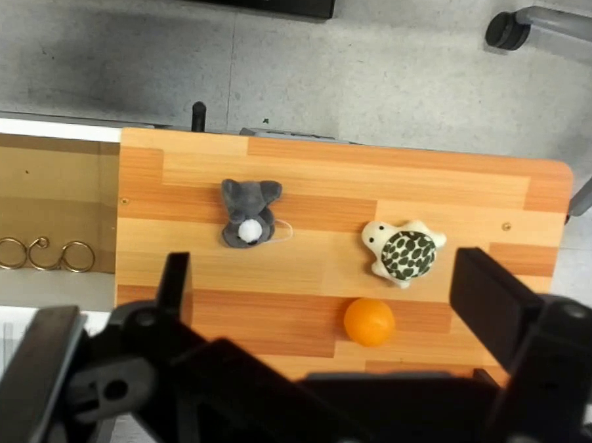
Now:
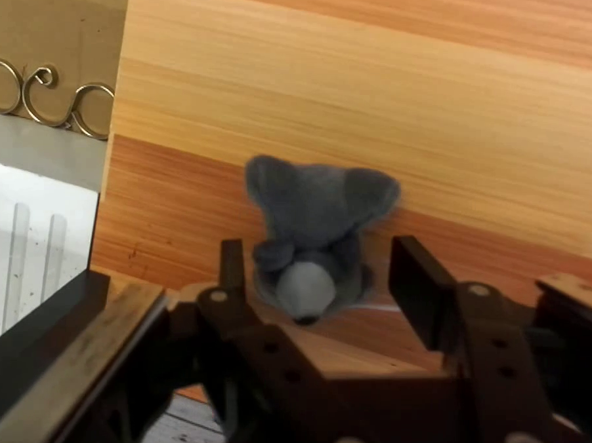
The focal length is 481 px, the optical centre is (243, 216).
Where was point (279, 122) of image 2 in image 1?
[195, 266]
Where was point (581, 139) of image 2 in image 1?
[313, 252]
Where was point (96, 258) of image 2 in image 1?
hidden
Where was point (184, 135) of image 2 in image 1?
[152, 278]
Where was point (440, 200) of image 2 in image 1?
[268, 285]
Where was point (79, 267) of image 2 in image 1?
hidden
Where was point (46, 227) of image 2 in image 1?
hidden
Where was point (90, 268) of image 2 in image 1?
hidden
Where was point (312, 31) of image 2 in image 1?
[202, 228]
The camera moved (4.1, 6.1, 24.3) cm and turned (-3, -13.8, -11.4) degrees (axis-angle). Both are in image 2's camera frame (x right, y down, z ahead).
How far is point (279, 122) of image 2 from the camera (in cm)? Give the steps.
Match in image 1: (195, 266)
Lens distortion: small
Without the rotation = (195, 266) rotated by (3, 13.8, 11.4) degrees = (304, 242)
Disparity in y = 242 - 122 = 120 px
Pixels from centre = 242 - 216 = 26 px
Depth = (focal length * move down - pixels from centre * move ahead) / disparity = (481 * 6.1 - 26 * 24.3) / 120 = (2934.1 - 631.8) / 120 = 2302.3 / 120 = 19.2 cm
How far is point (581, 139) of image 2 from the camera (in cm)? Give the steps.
Match in image 1: (313, 252)
Lens distortion: small
Without the rotation = (313, 252) rotated by (3, 13.8, 11.4) degrees = (430, 254)
Disparity in x = 430 - 581 = -151 px
Pixels from centre = 430 - 243 = 187 px
Depth = (focal length * move right - pixels from centre * move ahead) / disparity = (481 * 4.1 - 187 * 24.3) / (-151) = (1972.1 - 4544.1) / (-151) = -2572 / (-151) = 17.0 cm
